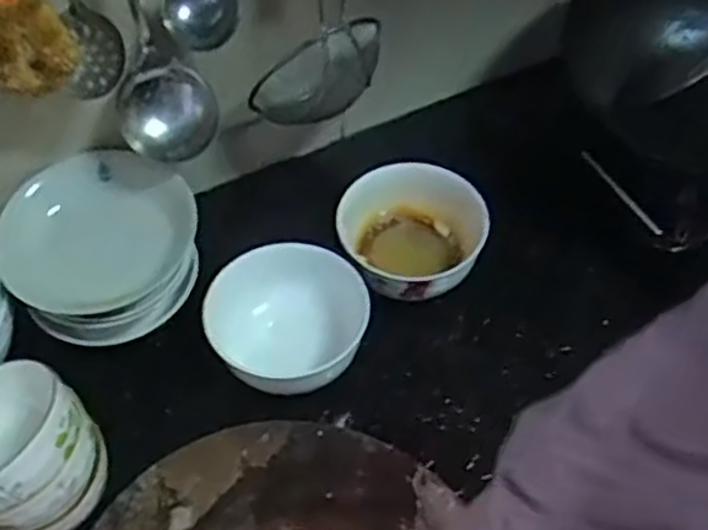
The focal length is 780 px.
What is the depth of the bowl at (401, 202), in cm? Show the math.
Edge pixels: (334, 228), (490, 228)
Real size ≈ 16.4 cm
Size in pixels = 490 − 334 = 156 px
Depth = focal length × real size / size in pixels = 780 × 16.4 / 156 = 82.0 cm
